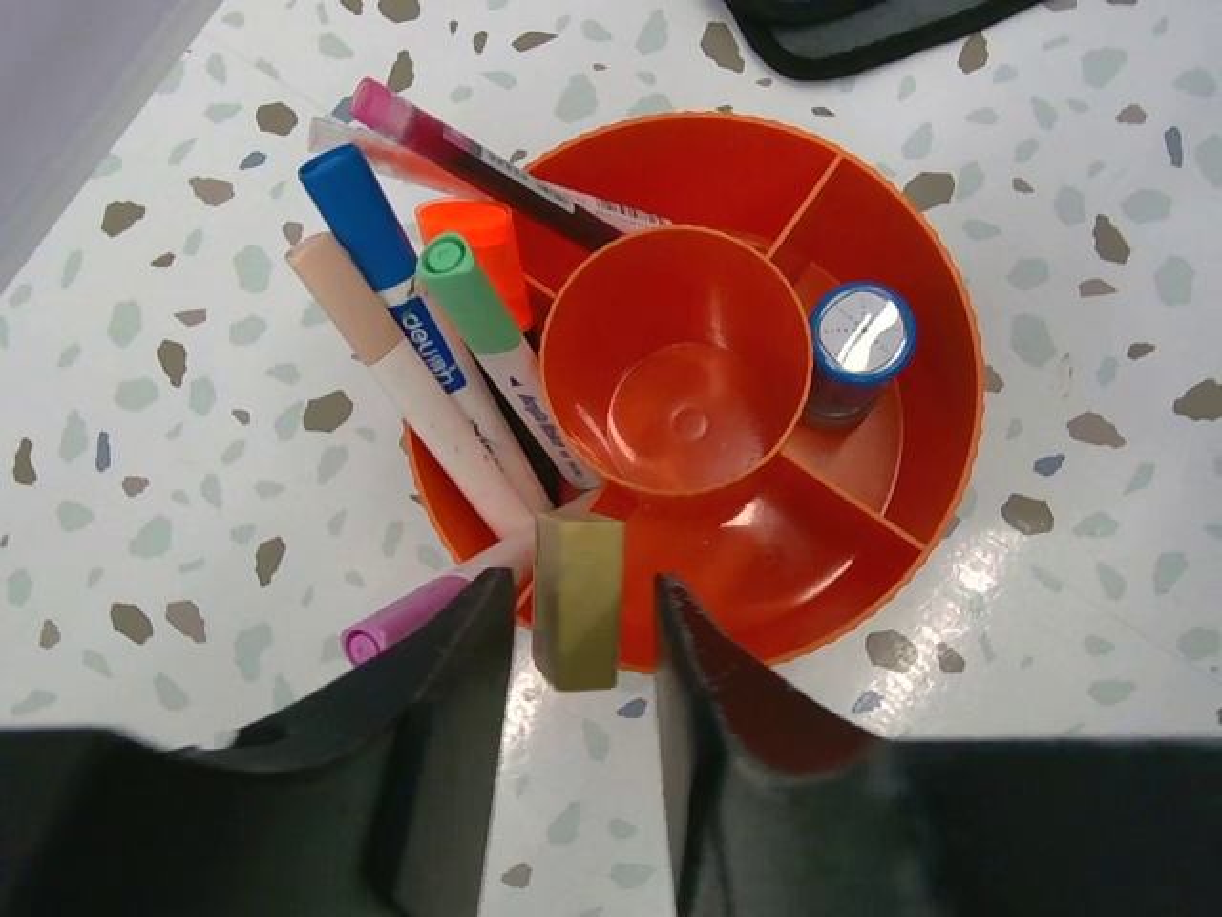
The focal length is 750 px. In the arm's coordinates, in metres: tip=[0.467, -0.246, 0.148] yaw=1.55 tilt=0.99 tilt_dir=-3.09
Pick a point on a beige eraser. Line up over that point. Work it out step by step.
Beige eraser: pixel (579, 549)
Spot straight below the gripper: (581, 587)
Error right in the image: about 0.003 m
Error up in the image: about 0.007 m
Image right, in the arm's axes = (cos(yaw), sin(yaw)) = (cos(1.55), sin(1.55)) = (0.021, 1.000)
Image up, in the arm's axes = (-sin(yaw), cos(yaw)) = (-1.000, 0.021)
Move = error right * image right + error up * image up = 0.003 * (0.021, 1.000) + 0.007 * (-1.000, 0.021) = (-0.007, 0.003) m
Target = tip + move = (0.467, -0.246) + (-0.007, 0.003) = (0.460, -0.243) m
Length of the move = sqrt((-0.007)^2 + 0.003^2) = 0.008 m
Lined up before the move (within 0.02 m)? 0.008 < 0.02, so yes
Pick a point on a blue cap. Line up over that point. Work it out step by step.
Blue cap: pixel (340, 186)
Spot straight below the gripper: (581, 587)
Error right in the image: about -0.055 m
Error up in the image: about 0.088 m
Image right, in the arm's axes = (cos(yaw), sin(yaw)) = (cos(1.55), sin(1.55)) = (0.021, 1.000)
Image up, in the arm's axes = (-sin(yaw), cos(yaw)) = (-1.000, 0.021)
Move = error right * image right + error up * image up = -0.055 * (0.021, 1.000) + 0.088 * (-1.000, 0.021) = (-0.089, -0.053) m
Target = tip + move = (0.467, -0.246) + (-0.089, -0.053) = (0.378, -0.299) m
Length of the move = sqrt((-0.089)^2 + (-0.053)^2) = 0.104 m
Lined up before the move (within 0.02 m)? 0.104 >= 0.02, so no
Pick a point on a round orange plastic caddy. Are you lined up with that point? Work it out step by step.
Round orange plastic caddy: pixel (795, 526)
Spot straight below the gripper: (581, 587)
Error right in the image: about 0.057 m
Error up in the image: about 0.018 m
Image right, in the arm's axes = (cos(yaw), sin(yaw)) = (cos(1.55), sin(1.55)) = (0.021, 1.000)
Image up, in the arm's axes = (-sin(yaw), cos(yaw)) = (-1.000, 0.021)
Move = error right * image right + error up * image up = 0.057 * (0.021, 1.000) + 0.018 * (-1.000, 0.021) = (-0.017, 0.057) m
Target = tip + move = (0.467, -0.246) + (-0.017, 0.057) = (0.450, -0.189) m
Length of the move = sqrt((-0.017)^2 + 0.057^2) = 0.059 m
Lined up (within 0.02 m)? 0.059 >= 0.02, so no
